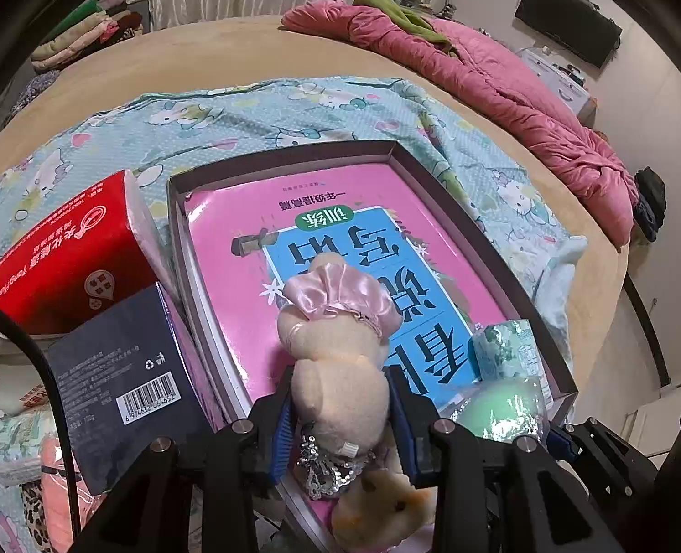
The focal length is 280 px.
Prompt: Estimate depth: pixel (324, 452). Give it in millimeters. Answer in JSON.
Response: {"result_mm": 88}

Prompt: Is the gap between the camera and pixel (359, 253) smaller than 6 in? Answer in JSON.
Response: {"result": false}

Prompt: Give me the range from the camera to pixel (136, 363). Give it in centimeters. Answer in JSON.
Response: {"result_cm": 8.4}

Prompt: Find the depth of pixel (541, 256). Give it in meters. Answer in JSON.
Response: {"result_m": 0.262}

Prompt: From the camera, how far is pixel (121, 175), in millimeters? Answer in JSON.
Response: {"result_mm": 110}

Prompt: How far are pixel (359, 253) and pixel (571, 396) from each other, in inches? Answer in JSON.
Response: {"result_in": 8.5}

